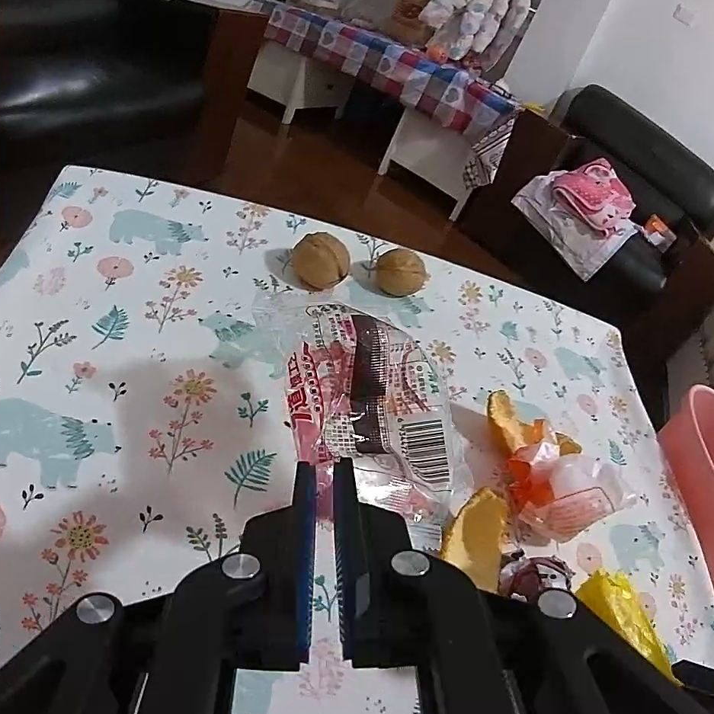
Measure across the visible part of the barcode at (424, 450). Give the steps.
True span ≈ 2.3 cm
Edge pixels: (420, 421), (429, 485)
Apparent span = √((429 - 420)² + (485 - 421)²) = 65 px
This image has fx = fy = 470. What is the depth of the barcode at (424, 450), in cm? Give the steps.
Depth = focal length × true span / apparent span = 470 × 2.3 / 65 = 16.6 cm
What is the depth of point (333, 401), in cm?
14.7
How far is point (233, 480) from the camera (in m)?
0.197
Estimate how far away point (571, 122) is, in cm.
163.5
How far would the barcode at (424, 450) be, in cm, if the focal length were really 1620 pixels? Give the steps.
Depth = focal length × true span / apparent span = 1620 × 2.3 / 65 = 57.3 cm
